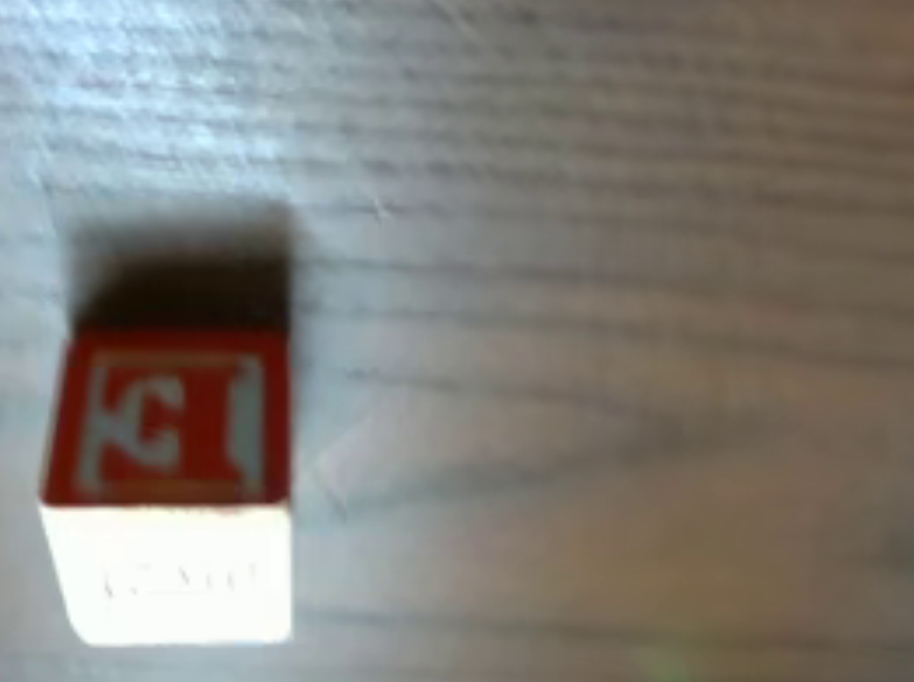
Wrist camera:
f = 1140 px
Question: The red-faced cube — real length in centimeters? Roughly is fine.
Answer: 4 cm

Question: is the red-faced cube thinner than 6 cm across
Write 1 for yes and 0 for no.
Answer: 1

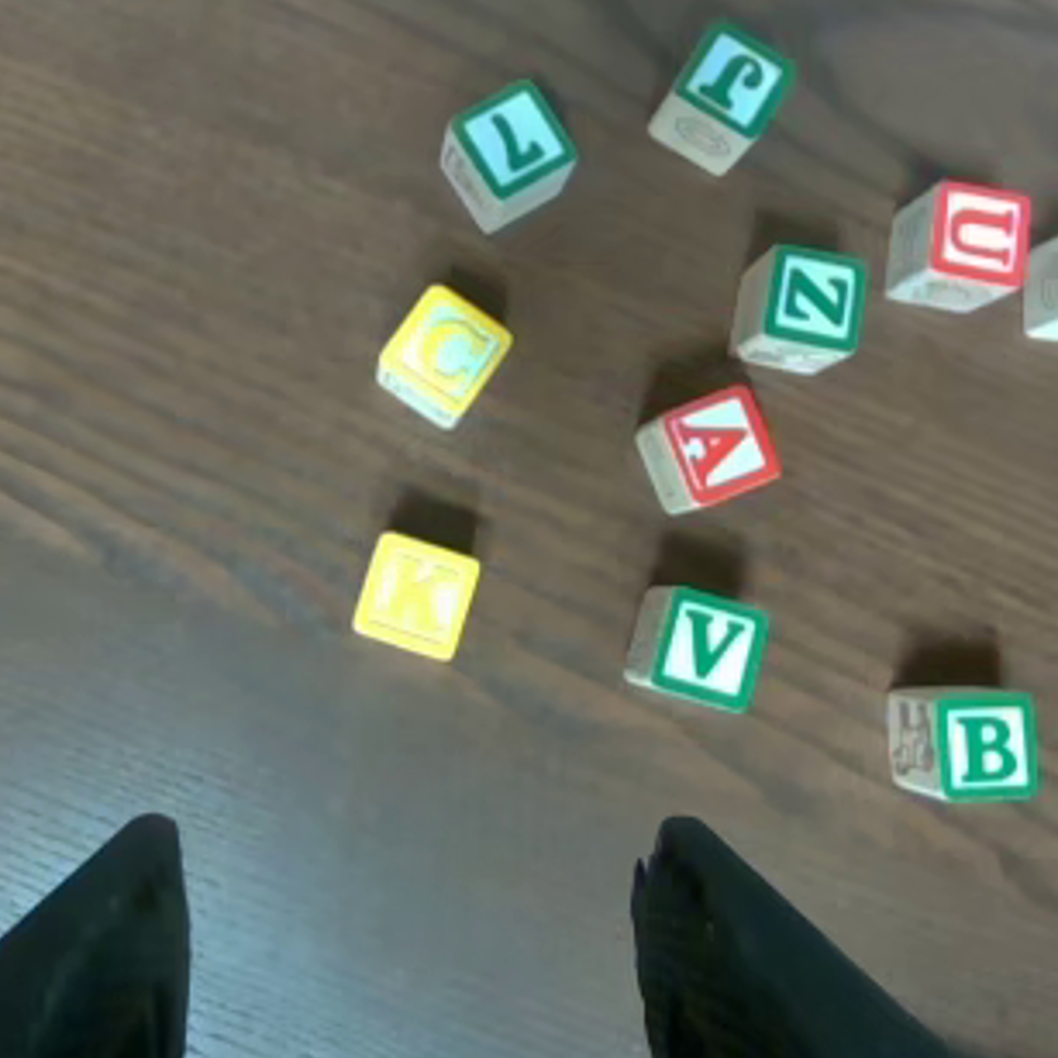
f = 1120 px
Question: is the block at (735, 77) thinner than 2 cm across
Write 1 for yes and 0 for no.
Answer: 0

